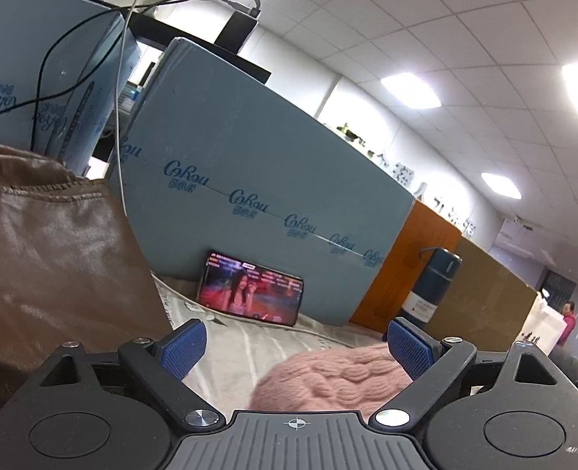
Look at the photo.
In this image, the depth of the surface at (457, 0) is roughly 5.1 ft.
Of the two, the surface at (78, 398) and the surface at (108, 252), the farther is the surface at (108, 252).
The camera is separated from the surface at (567, 161) by 7.9 ft.
